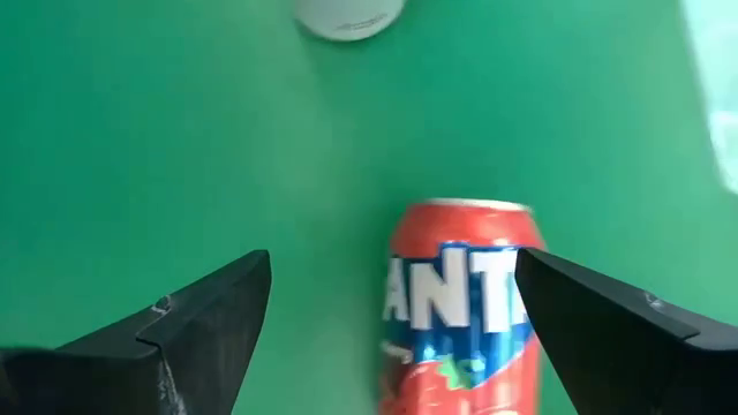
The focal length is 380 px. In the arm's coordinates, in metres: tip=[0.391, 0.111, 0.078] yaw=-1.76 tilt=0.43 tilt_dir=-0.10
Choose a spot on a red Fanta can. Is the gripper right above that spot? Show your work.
Red Fanta can: at (464, 302)
Where the gripper would land: (395, 257)
Offset right in the picture ≈ 0.028 m
Offset up in the picture ≈ -0.018 m
Picture right, in the arm's axes = (cos(yaw), sin(yaw)) = (cos(-1.76), sin(-1.76)) = (-0.188, -0.982)
Picture up, in the arm's axes = (-sin(yaw), cos(yaw)) = (0.982, -0.188)
Move = offset right * picture right + offset up * picture up = 0.028 * (-0.188, -0.982) + (-0.018) * (0.982, -0.188) = (-0.023, -0.024) m
New position = tip + move = (0.391, 0.111) + (-0.023, -0.024) = (0.368, 0.087) m
Length of the move = sqrt((-0.023)^2 + (-0.024)^2) = 0.033 m
Lined up (within 0.02 m)? 0.033 >= 0.02, so no
